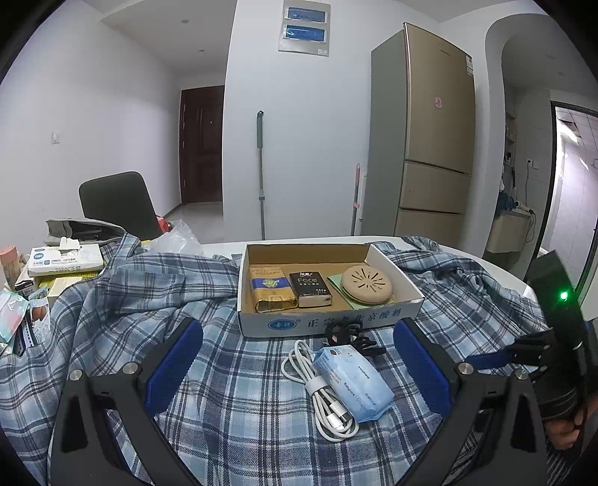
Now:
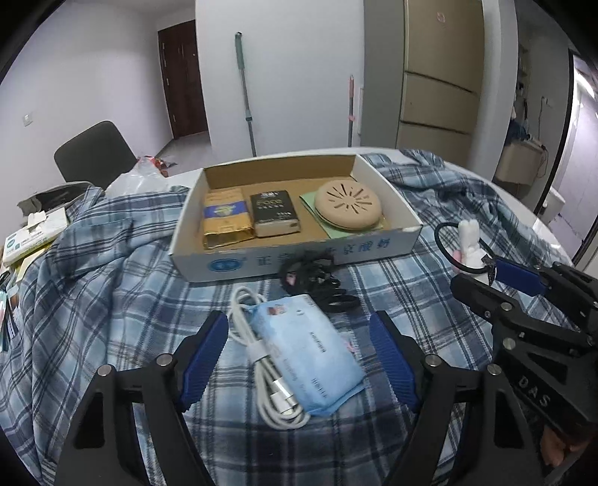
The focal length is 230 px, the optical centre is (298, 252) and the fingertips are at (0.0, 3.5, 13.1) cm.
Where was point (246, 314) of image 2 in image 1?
[306, 359]
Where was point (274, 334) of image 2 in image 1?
[336, 367]
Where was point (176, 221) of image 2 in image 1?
[226, 286]
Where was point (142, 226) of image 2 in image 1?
[194, 285]
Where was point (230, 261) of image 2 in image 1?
[287, 322]
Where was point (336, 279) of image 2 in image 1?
[366, 337]
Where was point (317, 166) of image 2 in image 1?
[340, 253]
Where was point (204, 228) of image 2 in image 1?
[256, 295]
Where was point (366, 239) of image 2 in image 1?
[384, 309]
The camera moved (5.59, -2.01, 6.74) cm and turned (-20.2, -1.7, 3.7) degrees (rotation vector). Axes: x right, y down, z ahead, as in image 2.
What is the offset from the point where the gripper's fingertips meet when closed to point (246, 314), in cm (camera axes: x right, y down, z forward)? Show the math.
Match in image 1: (306, 359)
Lens distortion: small
With the camera's turn undone = (306, 359) rotated by (20.2, 1.7, -3.7) degrees = (316, 270)
Shift in x = 316 - 246 = 70 px
Pixels from centre = 316 - 298 = 18 px
Depth = (focal length * move right - pixels from centre * move ahead) / shift = (230 * 5.59 - 18 * 6.74) / 70 = (1285.7 - 121.32) / 70 = 1164.38 / 70 = 16.6 cm
Right of the camera ~ -4.0 cm
Down from the camera ~ 4.7 cm
Offset = (right, down, depth) - fingertips = (-4.0, 4.7, 16.6) - (0.0, 3.5, 13.1) = (-4.0, 1.2, 3.5) cm
Is that point where the fingertips would close? no
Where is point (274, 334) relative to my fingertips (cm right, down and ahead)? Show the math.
Match in image 1: (336, 367)
Lens distortion: too large to triangulate
Estimated depth ~ 12.9 cm
Right of the camera ~ -1.4 cm
Down from the camera ~ 4.9 cm
Offset = (right, down, depth) - fingertips = (-1.4, 4.9, 12.9) - (0.0, 3.5, 13.1) = (-1.4, 1.4, -0.2) cm
Is that point where the fingertips would close? maybe
